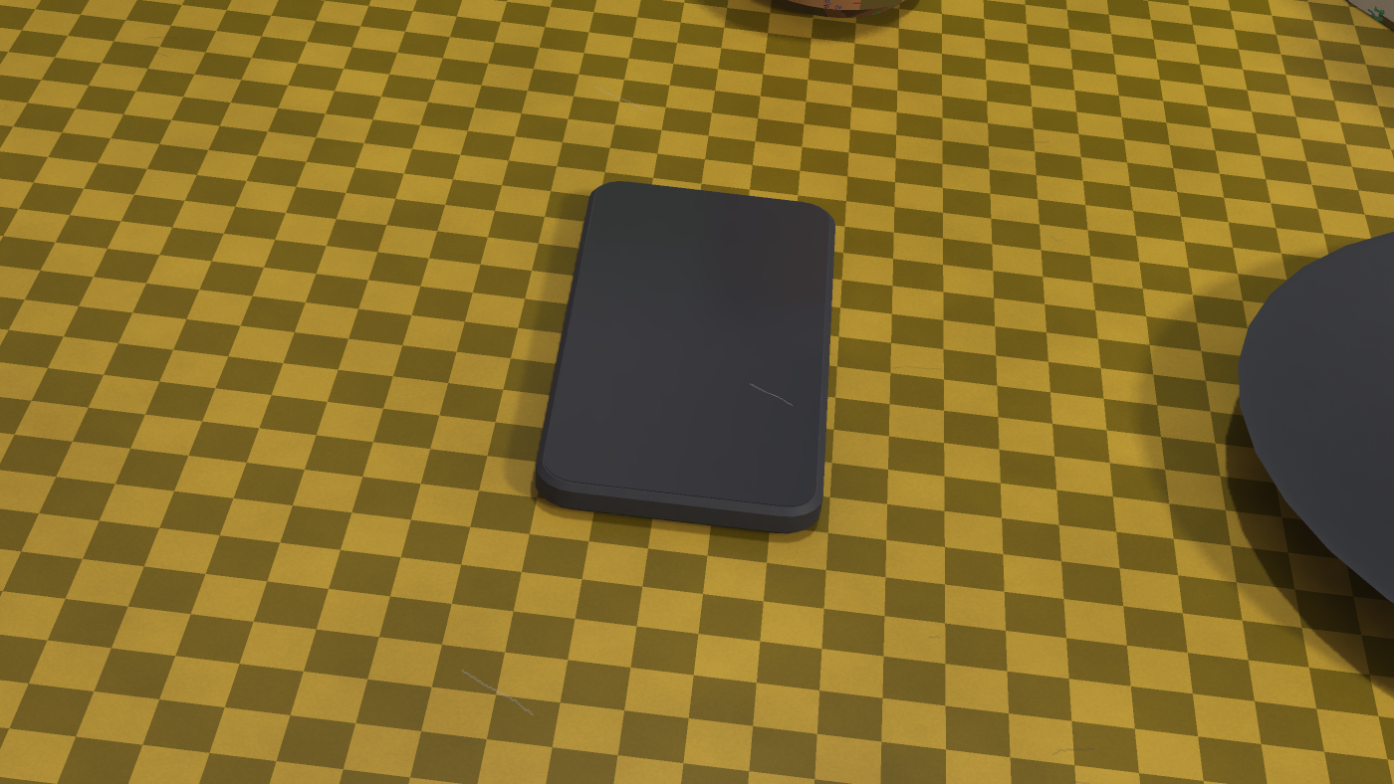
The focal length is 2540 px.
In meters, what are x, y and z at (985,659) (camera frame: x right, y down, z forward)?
(0.067, 0.062, 0.589)

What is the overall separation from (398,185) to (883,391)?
0.160 meters

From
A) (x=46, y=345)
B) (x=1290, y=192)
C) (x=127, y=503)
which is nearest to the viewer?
(x=127, y=503)

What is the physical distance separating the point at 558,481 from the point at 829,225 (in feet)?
0.479

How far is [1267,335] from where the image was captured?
2.217 ft

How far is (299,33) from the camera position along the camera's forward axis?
80.2 centimetres

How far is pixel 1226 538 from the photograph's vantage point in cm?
63.4

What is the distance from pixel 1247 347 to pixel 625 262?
0.552 feet

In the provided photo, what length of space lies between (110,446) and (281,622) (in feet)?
0.257

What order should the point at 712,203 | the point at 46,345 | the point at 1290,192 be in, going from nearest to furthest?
the point at 46,345 < the point at 712,203 < the point at 1290,192

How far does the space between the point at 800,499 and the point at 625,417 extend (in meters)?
0.052

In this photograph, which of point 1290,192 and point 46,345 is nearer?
point 46,345

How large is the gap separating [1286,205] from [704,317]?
0.204 metres

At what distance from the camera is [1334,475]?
63.8cm

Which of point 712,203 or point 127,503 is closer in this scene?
point 127,503

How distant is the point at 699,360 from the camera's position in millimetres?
661

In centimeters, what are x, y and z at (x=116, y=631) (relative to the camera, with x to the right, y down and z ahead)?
(-13.0, 5.4, 56.9)

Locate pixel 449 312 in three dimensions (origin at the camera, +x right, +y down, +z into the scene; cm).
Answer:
(-6.7, -2.1, 68.3)

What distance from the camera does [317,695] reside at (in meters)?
0.558

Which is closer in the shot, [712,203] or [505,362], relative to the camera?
[505,362]

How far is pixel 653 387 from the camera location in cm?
65.0

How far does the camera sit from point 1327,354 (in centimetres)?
68.1

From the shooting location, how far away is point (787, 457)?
0.631 meters
